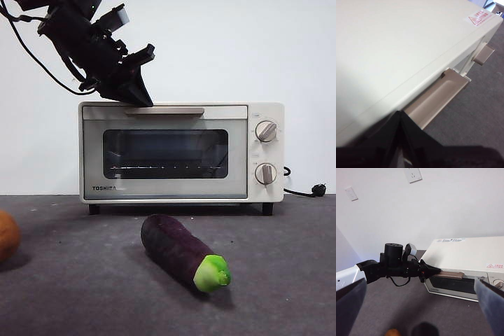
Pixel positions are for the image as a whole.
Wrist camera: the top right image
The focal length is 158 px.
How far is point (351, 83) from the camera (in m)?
0.14
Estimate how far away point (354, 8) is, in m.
0.21
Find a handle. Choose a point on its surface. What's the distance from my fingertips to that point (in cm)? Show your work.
Where the fingertips would meet: pixel (401, 122), depth ≈ 12.3 cm
Handle: pixel (438, 96), depth ≈ 15.8 cm
Forward = object depth - fingertip depth = 15.8 - 12.3 = 3.5 cm
Right of the fingertips ≈ 3.7 cm
Down from the fingertips ≈ -1.8 cm
Total distance = √(forward² + right² + down²) = √(3.5² + 3.7² + (-1.8)²) = 5.4 cm
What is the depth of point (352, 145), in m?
0.11
